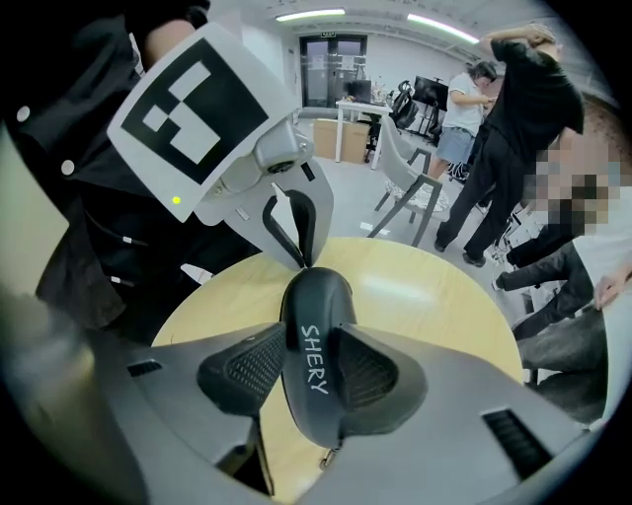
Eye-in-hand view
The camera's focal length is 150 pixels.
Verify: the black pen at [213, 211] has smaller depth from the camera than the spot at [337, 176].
Black pen not visible.

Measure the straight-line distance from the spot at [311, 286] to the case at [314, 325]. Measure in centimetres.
Around 3.0 cm.

